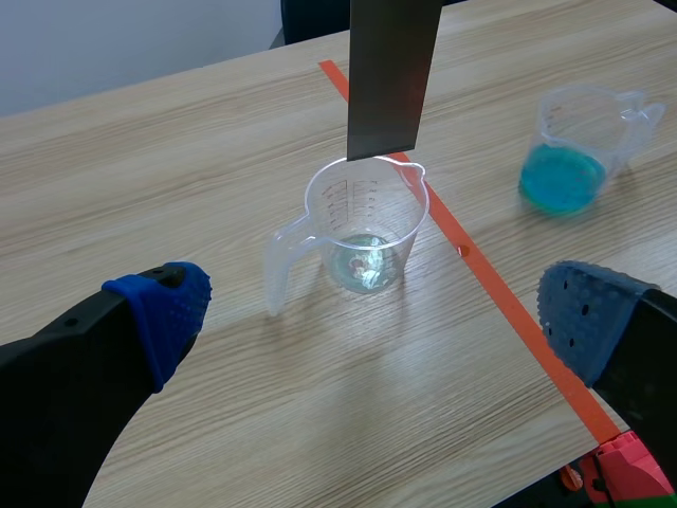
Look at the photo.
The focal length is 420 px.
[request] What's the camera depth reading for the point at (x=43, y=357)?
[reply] The point at (x=43, y=357) has a depth from the camera of 0.066 m.
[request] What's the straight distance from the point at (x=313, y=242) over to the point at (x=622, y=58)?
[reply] Going straight from the point at (x=313, y=242) to the point at (x=622, y=58) covers 0.538 m.
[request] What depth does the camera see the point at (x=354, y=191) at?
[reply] In this image, the depth of the point at (x=354, y=191) is roughly 0.361 m.
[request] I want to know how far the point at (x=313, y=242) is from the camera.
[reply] Along the camera's viewing axis, the point at (x=313, y=242) is 0.317 m out.
